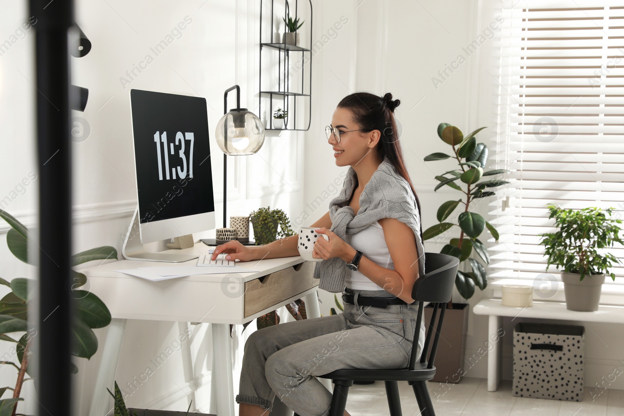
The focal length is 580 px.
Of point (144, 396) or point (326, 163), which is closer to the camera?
point (144, 396)

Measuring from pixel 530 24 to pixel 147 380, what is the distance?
2.86m

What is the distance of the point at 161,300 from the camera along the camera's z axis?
155 centimetres

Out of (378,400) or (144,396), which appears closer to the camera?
(144,396)

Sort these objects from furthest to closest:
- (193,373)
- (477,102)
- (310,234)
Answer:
(477,102) → (193,373) → (310,234)

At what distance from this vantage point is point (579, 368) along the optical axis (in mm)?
3041

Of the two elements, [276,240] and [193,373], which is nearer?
[276,240]

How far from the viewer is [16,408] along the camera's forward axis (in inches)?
52.6

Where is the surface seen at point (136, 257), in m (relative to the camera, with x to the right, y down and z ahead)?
(-0.55, 0.16, 1.81)

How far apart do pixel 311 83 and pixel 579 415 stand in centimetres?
238

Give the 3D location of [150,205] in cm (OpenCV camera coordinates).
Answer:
(-48, -1, 171)

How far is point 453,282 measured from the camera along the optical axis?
68.8 inches

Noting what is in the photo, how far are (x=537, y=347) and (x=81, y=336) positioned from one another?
9.65ft

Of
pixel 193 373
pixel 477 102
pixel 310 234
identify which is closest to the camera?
pixel 310 234

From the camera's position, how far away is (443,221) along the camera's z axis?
350 centimetres

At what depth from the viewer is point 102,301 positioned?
149cm

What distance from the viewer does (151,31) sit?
6.72 ft

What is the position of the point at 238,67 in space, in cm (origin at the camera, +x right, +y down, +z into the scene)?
(-35, -66, 272)

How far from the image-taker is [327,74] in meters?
3.68

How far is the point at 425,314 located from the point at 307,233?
1930 mm

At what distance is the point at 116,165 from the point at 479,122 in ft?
7.72

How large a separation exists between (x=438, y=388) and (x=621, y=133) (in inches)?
70.5

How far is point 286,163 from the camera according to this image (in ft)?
11.1
